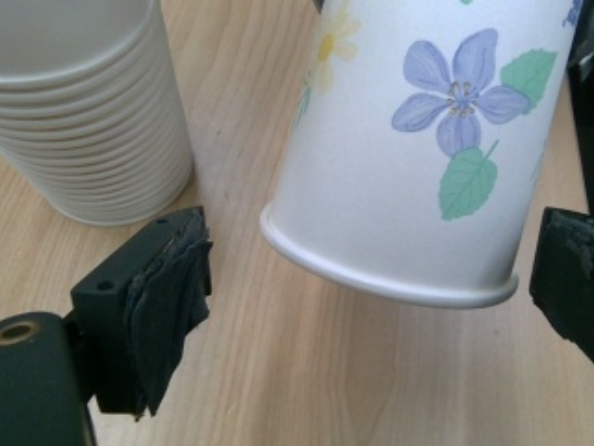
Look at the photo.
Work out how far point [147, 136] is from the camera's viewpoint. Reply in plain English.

Roughly 15.7 centimeters.

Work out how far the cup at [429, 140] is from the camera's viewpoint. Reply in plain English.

Roughly 7.6 centimeters.

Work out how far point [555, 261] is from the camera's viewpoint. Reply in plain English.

Roughly 8.7 centimeters.

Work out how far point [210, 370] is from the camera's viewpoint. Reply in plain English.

Roughly 17.5 centimeters.

